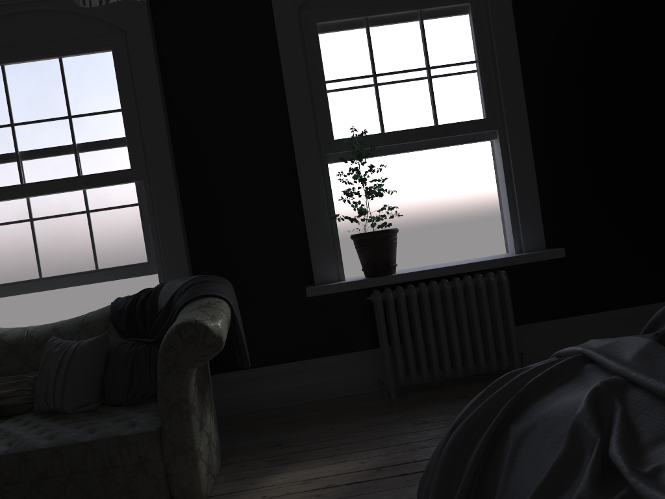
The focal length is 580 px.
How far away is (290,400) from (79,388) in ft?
5.47

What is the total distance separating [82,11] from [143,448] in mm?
3269

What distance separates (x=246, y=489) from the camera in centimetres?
302

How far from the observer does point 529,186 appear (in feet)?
14.8

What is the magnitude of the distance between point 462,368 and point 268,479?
5.87 feet

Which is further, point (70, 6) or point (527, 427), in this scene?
point (70, 6)

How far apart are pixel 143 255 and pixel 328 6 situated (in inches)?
94.2

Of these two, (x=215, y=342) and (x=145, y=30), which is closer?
(x=215, y=342)

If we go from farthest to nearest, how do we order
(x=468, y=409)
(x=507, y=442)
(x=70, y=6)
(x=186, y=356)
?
(x=70, y=6) → (x=186, y=356) → (x=468, y=409) → (x=507, y=442)

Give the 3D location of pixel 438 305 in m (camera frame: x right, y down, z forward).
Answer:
(0.78, 0.32, 4.24)

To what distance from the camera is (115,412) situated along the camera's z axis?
3.25 m

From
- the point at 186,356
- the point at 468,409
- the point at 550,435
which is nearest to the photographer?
the point at 550,435

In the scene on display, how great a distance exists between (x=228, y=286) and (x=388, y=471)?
1.39 meters

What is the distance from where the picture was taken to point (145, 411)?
10.6ft

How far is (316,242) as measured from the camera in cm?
443

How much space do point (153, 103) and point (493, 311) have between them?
301 centimetres

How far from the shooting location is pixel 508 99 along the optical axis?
14.7 feet

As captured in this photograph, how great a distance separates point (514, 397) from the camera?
190cm

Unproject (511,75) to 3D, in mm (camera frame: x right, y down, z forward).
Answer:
(1393, -1448, 4484)

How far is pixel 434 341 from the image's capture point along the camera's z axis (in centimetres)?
425

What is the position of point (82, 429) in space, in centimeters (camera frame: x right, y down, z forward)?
(-130, 88, 300)

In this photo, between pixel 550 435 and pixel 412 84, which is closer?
pixel 550 435

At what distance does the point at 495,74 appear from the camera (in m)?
4.53
